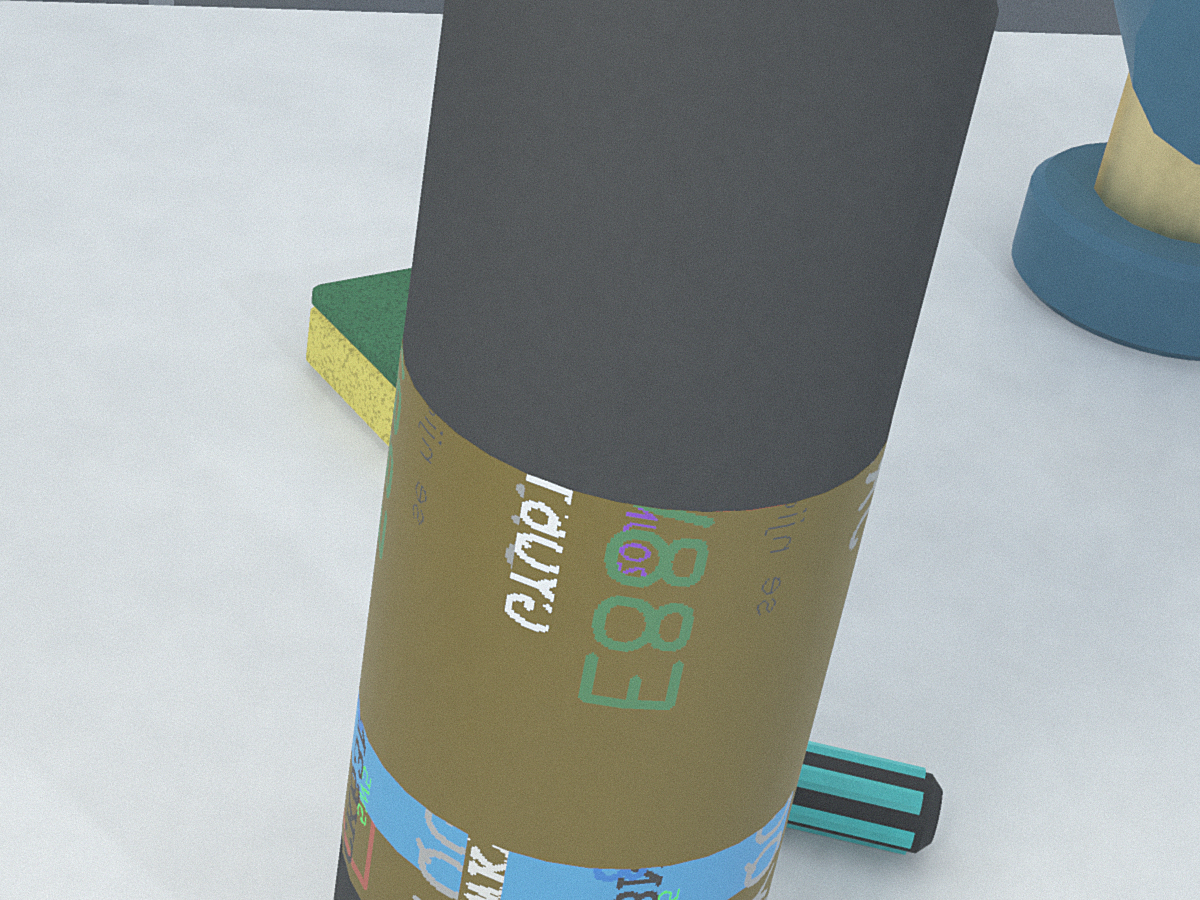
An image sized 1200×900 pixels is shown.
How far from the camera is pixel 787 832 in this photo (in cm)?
54.5

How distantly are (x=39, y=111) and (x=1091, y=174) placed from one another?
0.370m

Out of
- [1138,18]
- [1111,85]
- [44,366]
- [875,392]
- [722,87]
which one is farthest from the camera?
[1111,85]

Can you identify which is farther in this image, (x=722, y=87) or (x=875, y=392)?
(x=875, y=392)

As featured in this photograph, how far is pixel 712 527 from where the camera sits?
1.231 ft

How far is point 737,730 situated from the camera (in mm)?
405

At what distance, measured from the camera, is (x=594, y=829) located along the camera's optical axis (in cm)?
40.9

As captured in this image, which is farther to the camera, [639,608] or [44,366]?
[44,366]

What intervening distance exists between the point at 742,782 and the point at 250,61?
51.9 centimetres

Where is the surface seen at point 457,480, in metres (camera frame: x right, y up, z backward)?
(-0.024, -0.005, -0.385)

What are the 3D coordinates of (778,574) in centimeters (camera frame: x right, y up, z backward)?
(3.0, -2.1, -38.8)

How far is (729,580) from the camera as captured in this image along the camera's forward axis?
383mm

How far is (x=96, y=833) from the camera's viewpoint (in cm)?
51.0

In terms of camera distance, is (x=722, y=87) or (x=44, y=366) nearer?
(x=722, y=87)

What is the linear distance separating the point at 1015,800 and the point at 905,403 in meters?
0.186

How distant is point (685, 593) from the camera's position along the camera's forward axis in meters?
0.382

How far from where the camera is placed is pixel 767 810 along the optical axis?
428 millimetres

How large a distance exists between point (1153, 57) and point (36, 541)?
37.8 cm

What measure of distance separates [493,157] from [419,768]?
4.81 inches

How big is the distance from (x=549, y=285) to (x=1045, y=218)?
46.1 centimetres

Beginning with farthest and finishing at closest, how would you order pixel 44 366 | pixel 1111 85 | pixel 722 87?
pixel 1111 85 → pixel 44 366 → pixel 722 87

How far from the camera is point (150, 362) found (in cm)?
67.7

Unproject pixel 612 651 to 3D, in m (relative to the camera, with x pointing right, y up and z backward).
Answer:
(0.002, -0.034, -0.388)
